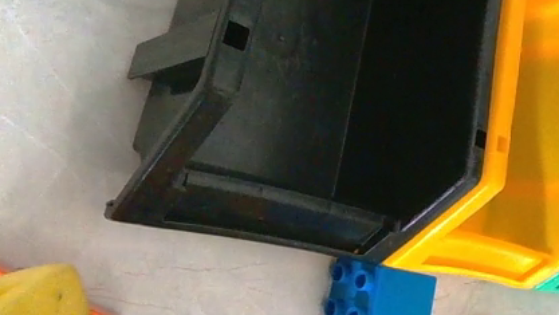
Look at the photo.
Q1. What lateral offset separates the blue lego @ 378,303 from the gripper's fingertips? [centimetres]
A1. 1.6 right

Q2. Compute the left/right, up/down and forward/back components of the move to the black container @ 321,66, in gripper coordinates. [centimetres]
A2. 1.1 left, 2.9 down, 16.8 forward

